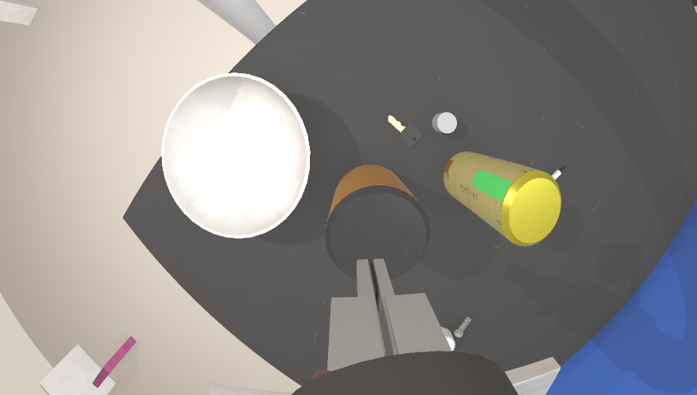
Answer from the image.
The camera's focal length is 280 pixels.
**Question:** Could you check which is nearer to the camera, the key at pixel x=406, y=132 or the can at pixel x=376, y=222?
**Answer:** The can

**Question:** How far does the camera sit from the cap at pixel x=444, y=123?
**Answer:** About 0.256 metres

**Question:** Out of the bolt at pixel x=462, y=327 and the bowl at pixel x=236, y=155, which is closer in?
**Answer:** The bowl

